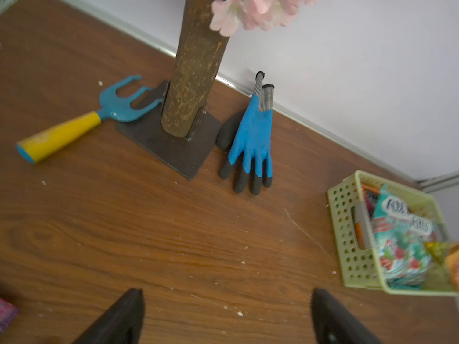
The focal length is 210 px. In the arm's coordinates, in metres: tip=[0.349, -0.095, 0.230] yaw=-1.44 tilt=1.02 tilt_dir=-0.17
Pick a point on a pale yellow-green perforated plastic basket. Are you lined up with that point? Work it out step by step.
Pale yellow-green perforated plastic basket: at (359, 262)
Spot straight below the gripper: (151, 293)
Gap right in the picture ≈ 0.349 m
Gap up in the picture ≈ 0.046 m
Picture right, in the arm's axes = (cos(yaw), sin(yaw)) = (cos(-1.44), sin(-1.44)) = (0.130, -0.991)
Picture up, in the arm's axes = (-sin(yaw), cos(yaw)) = (0.991, 0.130)
Move = gap right × picture right + gap up × picture up = 0.349 × (0.130, -0.991) + 0.046 × (0.991, 0.130) = (0.091, -0.340) m
Goal = tip + move = (0.349, -0.095) + (0.091, -0.340) = (0.440, -0.435) m
Distance to move = √(0.091² + (-0.340)²) = 0.352 m
Lined up (within 0.02 m)? 0.352 ≥ 0.02, so no
